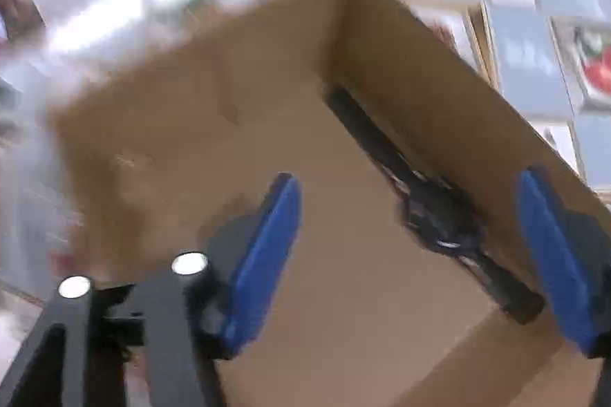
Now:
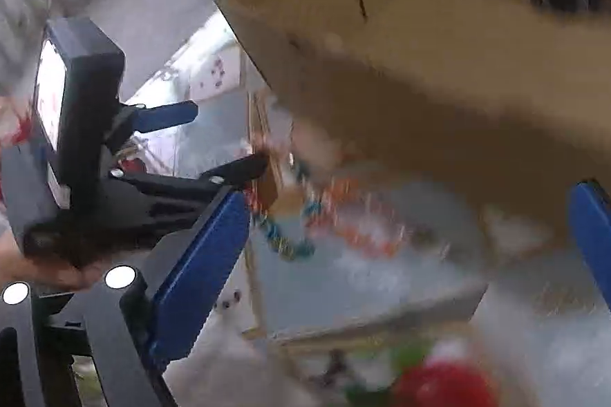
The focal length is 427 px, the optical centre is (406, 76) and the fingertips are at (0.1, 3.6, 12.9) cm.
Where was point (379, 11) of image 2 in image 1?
[249, 119]
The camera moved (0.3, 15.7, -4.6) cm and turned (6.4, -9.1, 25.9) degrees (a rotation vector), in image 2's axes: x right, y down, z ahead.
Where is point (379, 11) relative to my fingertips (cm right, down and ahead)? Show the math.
Match in image 1: (249, 119)
Lens distortion: small
With the camera's turn undone = (249, 119) rotated by (-6.4, 9.1, -25.9) degrees = (361, 213)
Disparity in y = 213 - 11 = 202 px
Pixels from centre = 213 - 76 = 137 px
Depth = (focal length * move down - pixels from centre * move ahead) / disparity = (427 * 15.7 - 137 * (-4.6)) / 202 = (6703.9 - (-630.2)) / 202 = 7334.1 / 202 = 36.3 cm
Right of the camera = (x - centre x) * depth / focal length = (379 - 406) * 36.3 / 427 = -2.3 cm
Down from the camera = (y - centre y) * depth / focal length = (11 - 76) * 36.3 / 427 = -5.5 cm
From the fingertips = (right, down, depth) - fingertips = (-2.3, -5.5, 36.3) - (0.1, 3.6, 12.9) = (-2.4, -9.1, 23.4) cm
Would the fingertips close on that exact spot? no
